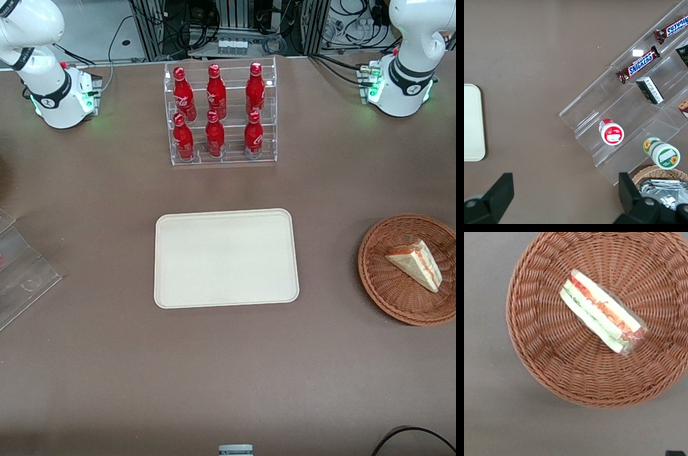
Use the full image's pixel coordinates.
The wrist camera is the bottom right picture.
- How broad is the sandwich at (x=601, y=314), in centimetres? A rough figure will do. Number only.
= 5
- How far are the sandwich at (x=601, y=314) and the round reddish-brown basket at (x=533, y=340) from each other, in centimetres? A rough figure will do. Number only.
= 13
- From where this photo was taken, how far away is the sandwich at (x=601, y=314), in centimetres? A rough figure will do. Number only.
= 50
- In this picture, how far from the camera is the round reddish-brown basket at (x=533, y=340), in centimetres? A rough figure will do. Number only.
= 58
